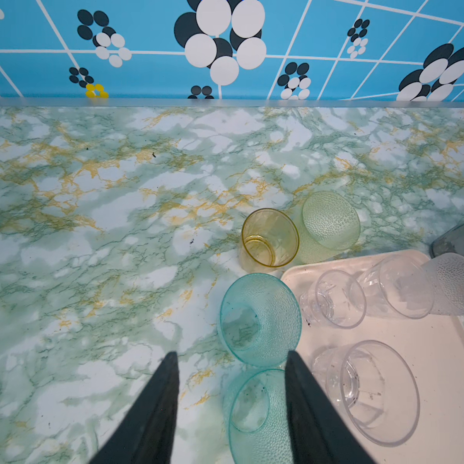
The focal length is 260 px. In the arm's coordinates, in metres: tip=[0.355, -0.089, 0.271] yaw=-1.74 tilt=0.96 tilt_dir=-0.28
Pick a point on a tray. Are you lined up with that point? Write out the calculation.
Tray: at (463, 430)
Where the gripper would land if lowered vertically: (194, 364)
Offset right in the image ~ 0.346 m
Offset up in the image ~ -0.076 m
Image right, in the arm's axes = (cos(yaw), sin(yaw)) = (cos(-1.74), sin(-1.74)) = (-0.168, -0.986)
Image up, in the arm's axes = (-sin(yaw), cos(yaw)) = (0.986, -0.168)
Move = offset right * image right + offset up * image up = 0.346 * (-0.168, -0.986) + (-0.076) * (0.986, -0.168) = (-0.133, -0.328) m
Target = tip + move = (0.355, -0.089) + (-0.133, -0.328) = (0.222, -0.417) m
Length of the move = sqrt((-0.133)**2 + (-0.328)**2) = 0.354 m
Lined up (within 0.02 m)? 0.354 >= 0.02, so no
